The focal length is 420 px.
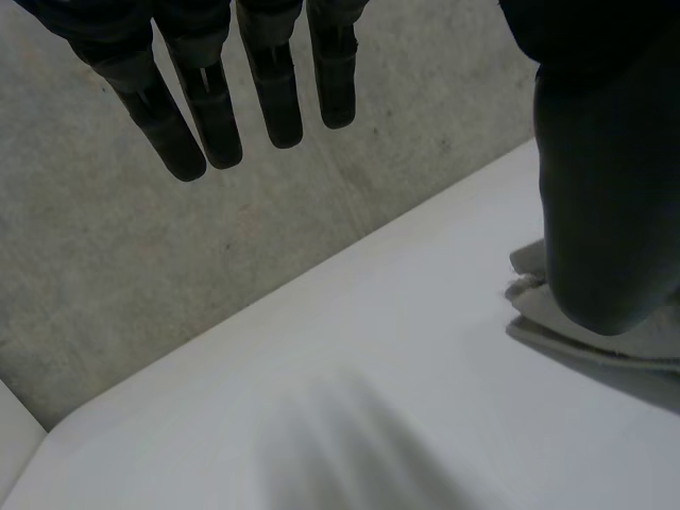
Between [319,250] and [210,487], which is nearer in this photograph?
[210,487]

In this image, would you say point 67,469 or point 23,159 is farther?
point 23,159

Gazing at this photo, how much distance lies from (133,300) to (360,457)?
487 millimetres

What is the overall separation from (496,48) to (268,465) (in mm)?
787

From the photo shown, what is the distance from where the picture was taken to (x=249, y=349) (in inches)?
20.25

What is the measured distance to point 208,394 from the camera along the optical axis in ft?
1.48

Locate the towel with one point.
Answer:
[627, 342]

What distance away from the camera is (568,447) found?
212mm

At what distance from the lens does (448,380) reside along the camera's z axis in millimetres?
296

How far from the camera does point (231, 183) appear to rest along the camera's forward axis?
0.65 metres

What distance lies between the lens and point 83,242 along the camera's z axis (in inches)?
23.35

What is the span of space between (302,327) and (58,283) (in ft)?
1.22

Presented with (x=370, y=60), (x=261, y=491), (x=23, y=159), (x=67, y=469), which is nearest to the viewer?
(x=261, y=491)

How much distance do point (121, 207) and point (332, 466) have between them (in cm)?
50.2

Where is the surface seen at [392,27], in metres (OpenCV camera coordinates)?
(0.086, -0.388, 0.694)

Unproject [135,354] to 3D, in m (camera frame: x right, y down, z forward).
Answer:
(-0.315, 0.147, 0.635)

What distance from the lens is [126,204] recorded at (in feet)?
1.98

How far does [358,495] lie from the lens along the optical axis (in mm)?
240
